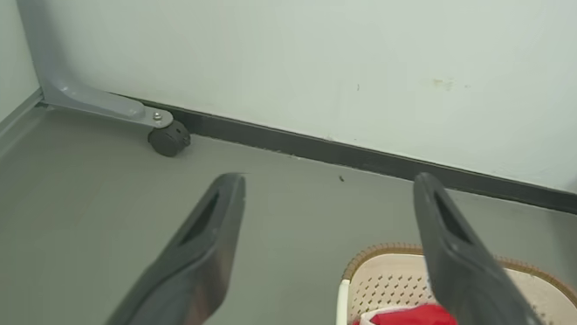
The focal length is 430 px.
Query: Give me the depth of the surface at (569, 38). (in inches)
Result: roughly 21.9 inches
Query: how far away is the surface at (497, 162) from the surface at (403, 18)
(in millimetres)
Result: roughly 319 millimetres
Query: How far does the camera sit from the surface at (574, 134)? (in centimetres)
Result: roughly 65.0 centimetres
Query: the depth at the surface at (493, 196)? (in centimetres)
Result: roughly 75.6 centimetres
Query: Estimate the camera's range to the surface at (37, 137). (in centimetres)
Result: roughly 71.5 centimetres
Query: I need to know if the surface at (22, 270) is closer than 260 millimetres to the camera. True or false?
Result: false
